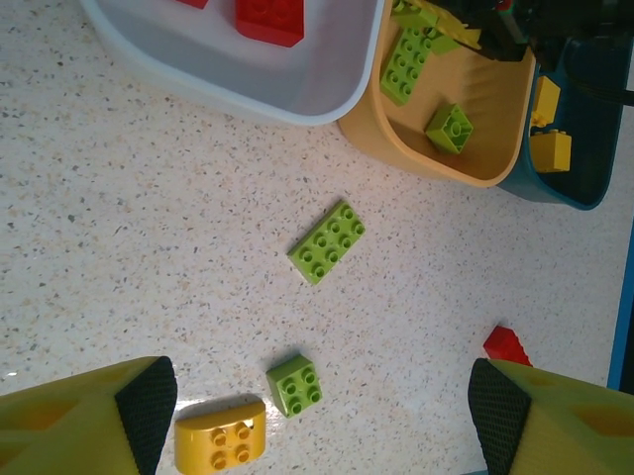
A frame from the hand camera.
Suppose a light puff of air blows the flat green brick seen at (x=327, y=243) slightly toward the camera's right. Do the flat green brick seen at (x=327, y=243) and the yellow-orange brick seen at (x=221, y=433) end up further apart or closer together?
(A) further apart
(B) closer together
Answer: (A) further apart
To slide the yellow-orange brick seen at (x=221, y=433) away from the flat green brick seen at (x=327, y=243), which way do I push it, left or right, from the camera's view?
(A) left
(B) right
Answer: (A) left
